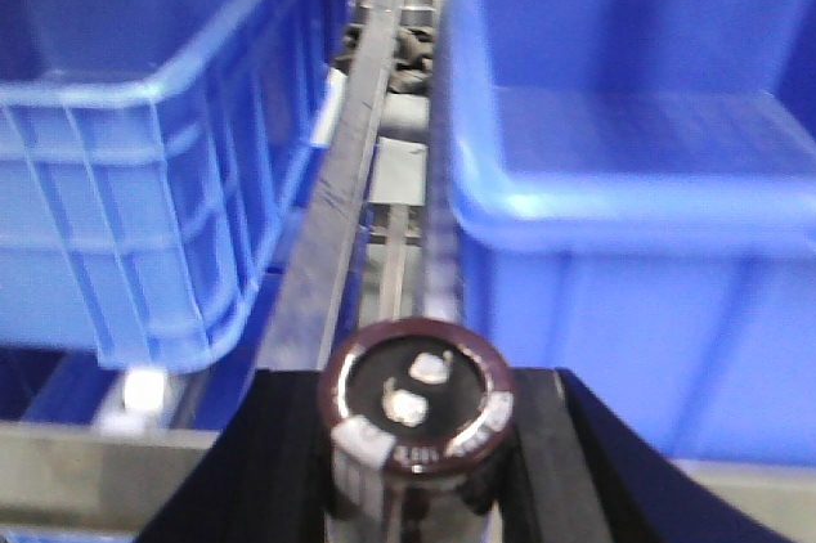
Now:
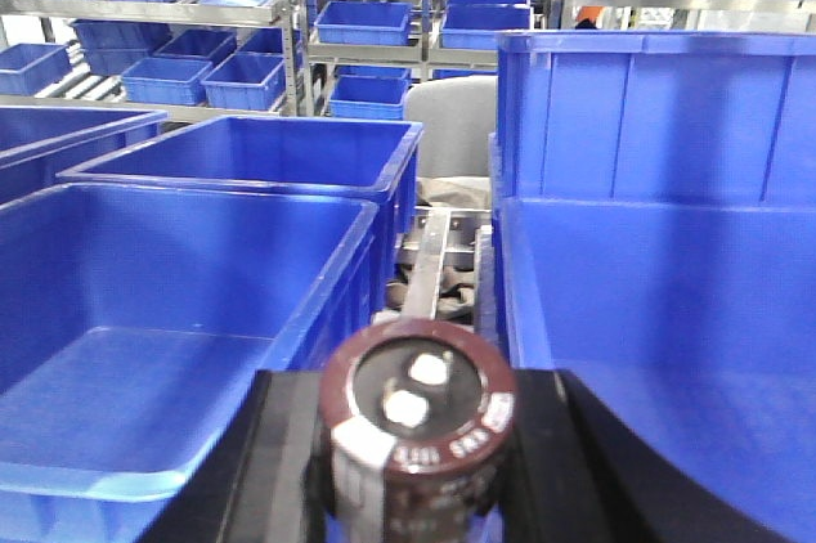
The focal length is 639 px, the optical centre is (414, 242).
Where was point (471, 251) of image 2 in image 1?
[431, 8]
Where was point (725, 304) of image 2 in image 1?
[668, 19]
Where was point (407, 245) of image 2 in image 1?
[364, 3]
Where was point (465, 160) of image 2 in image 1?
out of view
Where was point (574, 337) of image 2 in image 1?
[524, 62]
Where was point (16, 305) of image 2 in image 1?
out of view
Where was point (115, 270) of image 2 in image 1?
[60, 8]
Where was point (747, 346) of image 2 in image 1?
[685, 62]
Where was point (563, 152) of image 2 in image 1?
out of view
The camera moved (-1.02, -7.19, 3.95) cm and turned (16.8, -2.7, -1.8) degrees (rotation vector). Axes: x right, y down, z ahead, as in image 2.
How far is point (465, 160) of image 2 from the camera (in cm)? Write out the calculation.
Match in image 1: out of view, so can't triangulate
Depth by eye ~ 142.8 cm
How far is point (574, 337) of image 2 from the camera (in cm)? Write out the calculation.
Match in image 1: (524, 62)
Lens distortion: small
Corrected for the turn = (524, 62) rotated by (-16.8, 2.7, 1.8) degrees = (553, 257)
Disparity in y = 257 - 337 = -80 px
Pixels from centre = 257 - 242 = 15 px
Depth = (focal length * move down - pixels from centre * move ahead) / disparity = (639 * (-7.19) - 15 * 3.95) / (-80) = (-4594.41 - 59.25) / (-80) = -4653.66 / (-80) = 58.2 cm
